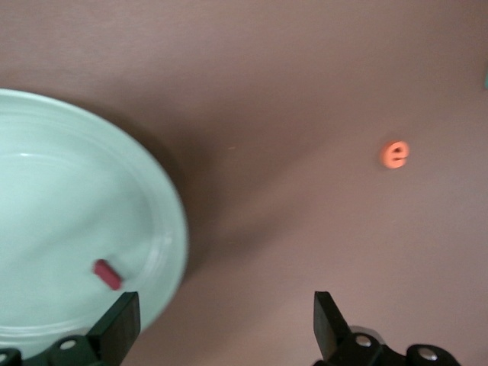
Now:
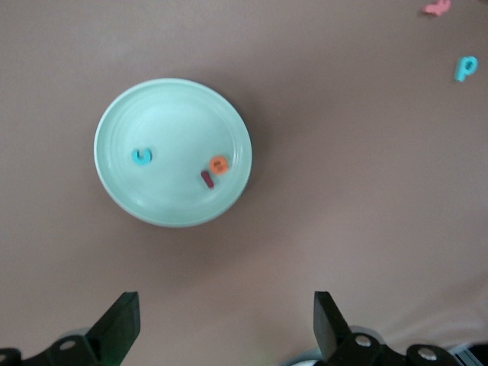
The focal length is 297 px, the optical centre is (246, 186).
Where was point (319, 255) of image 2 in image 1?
[310, 350]
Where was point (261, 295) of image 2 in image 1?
out of view
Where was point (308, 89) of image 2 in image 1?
[278, 103]
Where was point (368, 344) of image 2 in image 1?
on the gripper
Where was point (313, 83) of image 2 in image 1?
[287, 93]
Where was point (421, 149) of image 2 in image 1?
[441, 184]
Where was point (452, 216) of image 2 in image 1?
[476, 266]
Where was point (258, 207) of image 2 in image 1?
[210, 302]
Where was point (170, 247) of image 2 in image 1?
out of view
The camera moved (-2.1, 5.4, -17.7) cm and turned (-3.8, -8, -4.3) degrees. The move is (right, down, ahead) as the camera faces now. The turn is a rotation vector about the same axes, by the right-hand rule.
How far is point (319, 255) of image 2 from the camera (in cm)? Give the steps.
In image 1: (310, 350)
Lens distortion: small
Corrected for the turn = (310, 350) rotated by (3.8, 8, 4.3) degrees = (340, 337)
Shift in y = 337 - 255 = 82 px
Pixels from centre = 337 - 186 = 151 px
Depth = (focal length * move down - pixels from centre * move ahead) / shift = (297 * 5.4 - 151 * (-17.7)) / 82 = (1603.8 - (-2672.7)) / 82 = 4276.5 / 82 = 52.2 cm
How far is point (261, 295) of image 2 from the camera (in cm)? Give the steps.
In image 1: out of view, so can't triangulate
Depth ~ 52.8 cm
